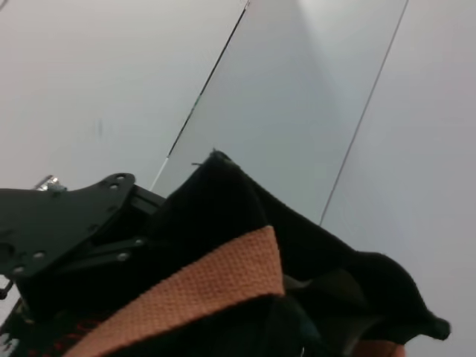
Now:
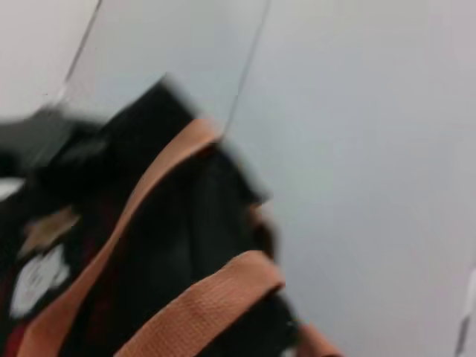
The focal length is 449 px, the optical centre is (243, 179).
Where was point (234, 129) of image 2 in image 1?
[333, 214]
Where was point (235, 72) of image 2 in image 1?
[337, 154]
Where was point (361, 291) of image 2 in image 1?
out of view
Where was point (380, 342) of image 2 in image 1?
out of view
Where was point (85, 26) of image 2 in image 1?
[192, 106]
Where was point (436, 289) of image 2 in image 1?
out of view
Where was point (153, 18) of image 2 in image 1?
[257, 100]
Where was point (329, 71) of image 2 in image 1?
[447, 158]
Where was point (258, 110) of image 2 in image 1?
[361, 195]
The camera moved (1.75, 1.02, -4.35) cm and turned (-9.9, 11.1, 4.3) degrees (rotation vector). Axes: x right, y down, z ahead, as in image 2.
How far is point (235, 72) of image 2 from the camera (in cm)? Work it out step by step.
Same point in image 1: (337, 154)
Lens distortion: small
Without the rotation = (337, 154) rotated by (9.9, -11.1, -4.3) degrees = (245, 72)
Shift in x = 245 - 235 = 10 px
Pixels from centre = 245 - 243 = 2 px
Depth = (focal length * move right - pixels from centre * move ahead) / shift = (449 * 1.75 - 2 * (-4.35)) / 10 = (785.75 - (-8.7)) / 10 = 794.45 / 10 = 79.4 cm
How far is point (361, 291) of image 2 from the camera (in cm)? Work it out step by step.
Same point in image 1: out of view, so can't triangulate
Depth by eye ≈ 60.7 cm
